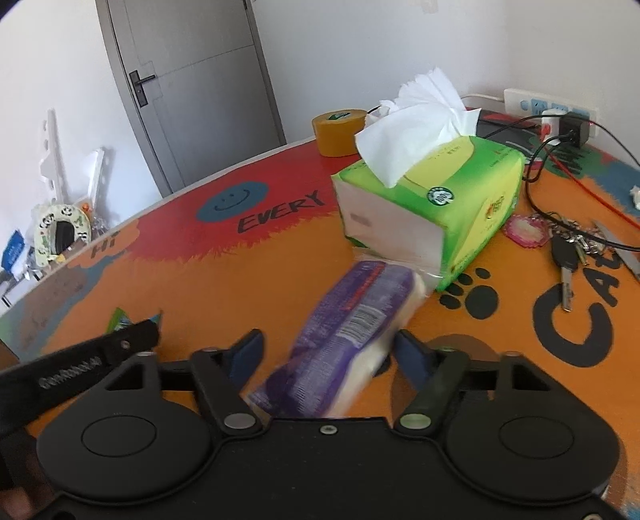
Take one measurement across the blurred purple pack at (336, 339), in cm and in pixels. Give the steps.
Actual size ≈ 3.8 cm
Edges: (308, 318), (376, 370)
Size in pixels = √((376 - 308)² + (370 - 318)²) = 86 px
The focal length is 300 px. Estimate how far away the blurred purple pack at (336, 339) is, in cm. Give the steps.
Distance = focal length × actual size / size in pixels = 300 × 3.8 / 86 = 13.3 cm
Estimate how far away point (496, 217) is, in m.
0.193
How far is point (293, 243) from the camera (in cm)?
26.0
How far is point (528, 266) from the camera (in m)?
0.187
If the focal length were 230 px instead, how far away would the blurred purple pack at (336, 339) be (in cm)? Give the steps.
Distance = focal length × actual size / size in pixels = 230 × 3.8 / 86 = 10.2 cm
